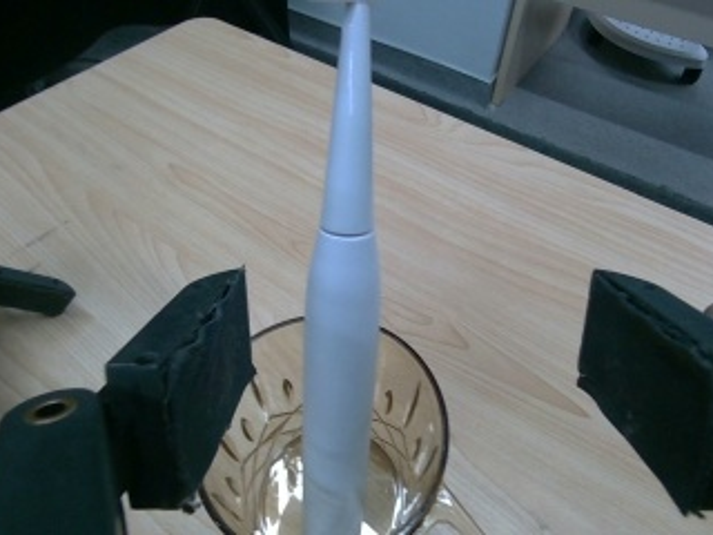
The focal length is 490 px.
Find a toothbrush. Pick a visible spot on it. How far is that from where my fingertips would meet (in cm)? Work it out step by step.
Where the fingertips would meet: pixel (414, 295), depth ≈ 11.2 cm
Toothbrush: pixel (342, 306), depth ≈ 13.9 cm
Ahead = object depth - fingertip depth = 13.9 - 11.2 = 2.7 cm
Right of the fingertips ≈ -1.8 cm
Down from the fingertips ≈ 0.5 cm
Distance = sqrt(ahead^2 + right^2 + down^2) = sqrt(2.7^2 + (-1.8)^2 + 0.5^2) = 3.3 cm
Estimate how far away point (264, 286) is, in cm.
29.6
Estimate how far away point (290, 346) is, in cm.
17.2
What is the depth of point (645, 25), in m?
1.094
